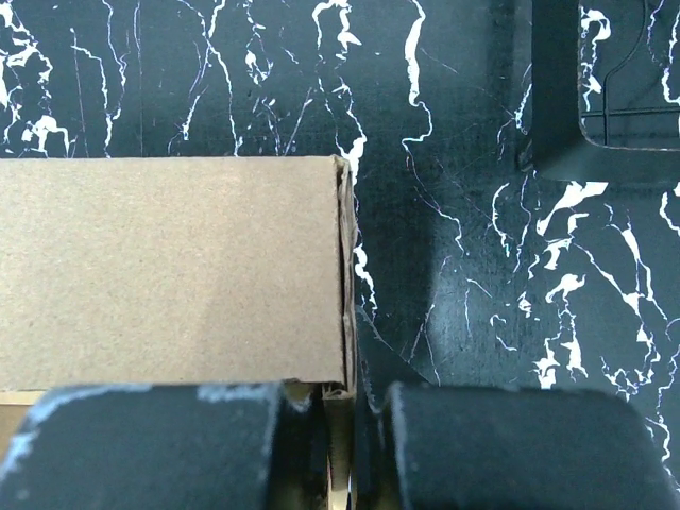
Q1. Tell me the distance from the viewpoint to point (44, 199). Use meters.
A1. 0.099 m

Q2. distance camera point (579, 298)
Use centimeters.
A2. 22.5 cm

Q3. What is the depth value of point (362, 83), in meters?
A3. 0.233 m

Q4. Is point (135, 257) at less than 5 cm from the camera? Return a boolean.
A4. false

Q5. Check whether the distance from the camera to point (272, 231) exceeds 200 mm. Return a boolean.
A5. false

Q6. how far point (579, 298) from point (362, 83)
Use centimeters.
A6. 16.8 cm

